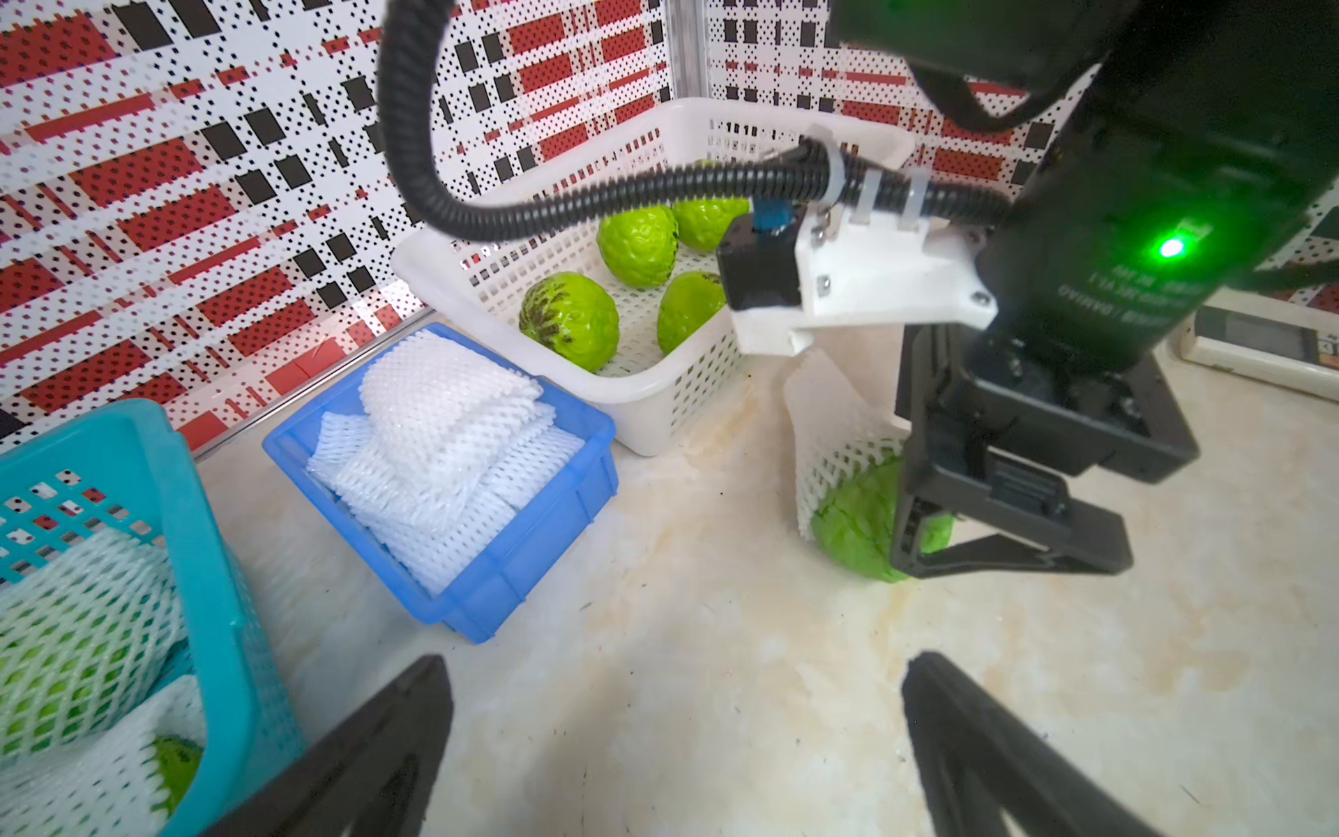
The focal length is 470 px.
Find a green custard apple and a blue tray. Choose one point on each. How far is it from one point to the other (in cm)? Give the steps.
Green custard apple: pixel (569, 315), depth ≈ 32.5 cm
Blue tray: pixel (513, 562), depth ≈ 24.6 cm
Difference in the image plane ≈ 13.7 cm
Depth difference = 32.5 − 24.6 = 7.9 cm
Total distance = √(difference in the image plane² + depth difference²) = √(13.7² + 7.9²) = 15.8 cm
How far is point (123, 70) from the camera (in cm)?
31.4
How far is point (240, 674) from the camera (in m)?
0.16
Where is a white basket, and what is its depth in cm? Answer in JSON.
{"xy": [471, 280], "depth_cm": 38.9}
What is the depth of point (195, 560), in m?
0.19
